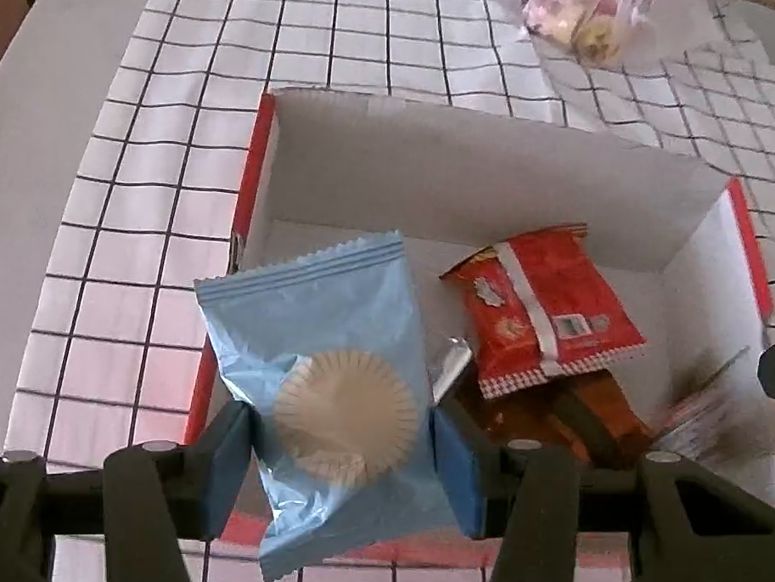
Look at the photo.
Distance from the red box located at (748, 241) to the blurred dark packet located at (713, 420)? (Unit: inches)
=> 4.0in
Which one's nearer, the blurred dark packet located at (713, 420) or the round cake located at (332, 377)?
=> the round cake
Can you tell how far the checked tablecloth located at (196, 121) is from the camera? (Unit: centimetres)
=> 43.5cm
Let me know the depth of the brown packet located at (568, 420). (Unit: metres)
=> 0.298m
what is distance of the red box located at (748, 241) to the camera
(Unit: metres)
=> 0.297m
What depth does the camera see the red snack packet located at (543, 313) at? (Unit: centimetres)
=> 32.5cm
